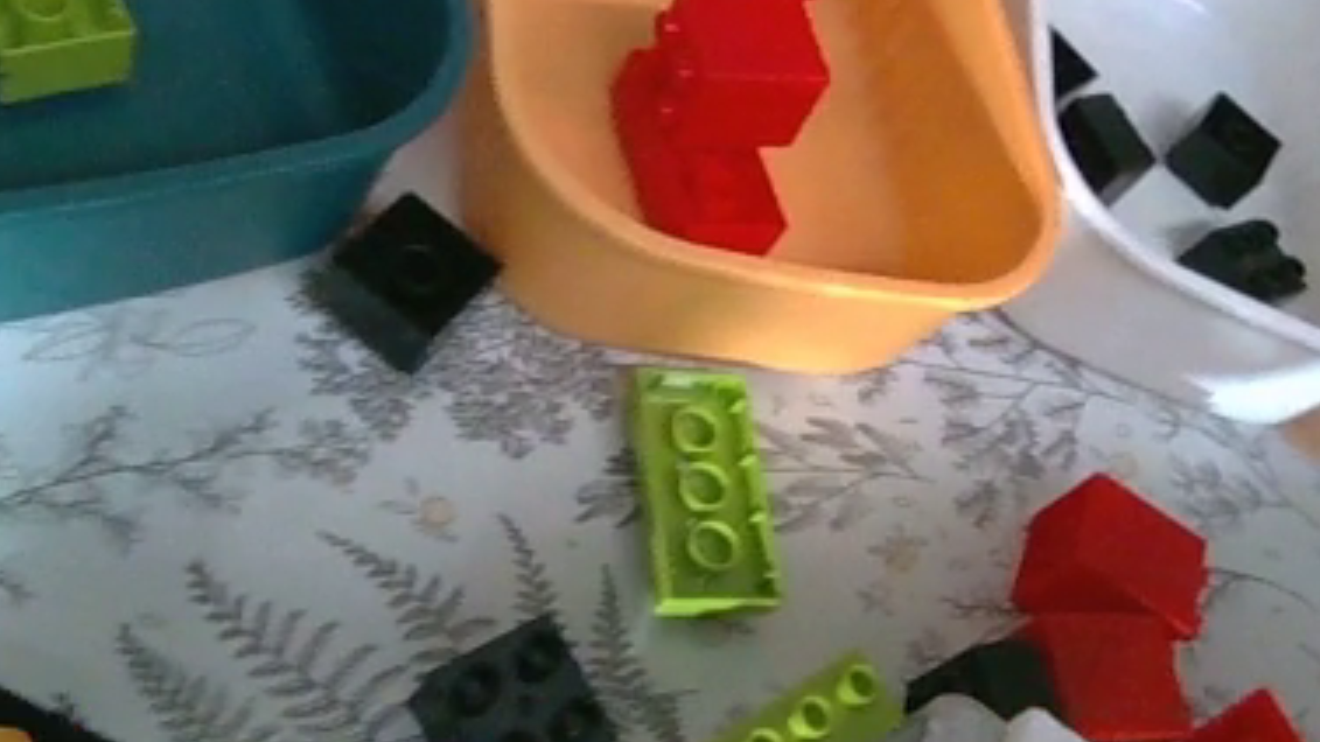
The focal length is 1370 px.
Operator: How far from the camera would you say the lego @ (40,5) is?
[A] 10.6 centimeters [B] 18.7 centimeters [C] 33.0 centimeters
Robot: [C] 33.0 centimeters
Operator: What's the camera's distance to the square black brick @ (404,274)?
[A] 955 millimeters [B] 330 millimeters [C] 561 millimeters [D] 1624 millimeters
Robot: [B] 330 millimeters
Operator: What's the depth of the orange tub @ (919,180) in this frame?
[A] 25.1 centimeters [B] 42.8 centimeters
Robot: [B] 42.8 centimeters
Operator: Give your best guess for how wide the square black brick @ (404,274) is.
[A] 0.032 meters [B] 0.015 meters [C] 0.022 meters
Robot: [A] 0.032 meters
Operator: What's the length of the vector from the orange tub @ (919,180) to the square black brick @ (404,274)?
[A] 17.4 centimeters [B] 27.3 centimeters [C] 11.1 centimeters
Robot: [A] 17.4 centimeters
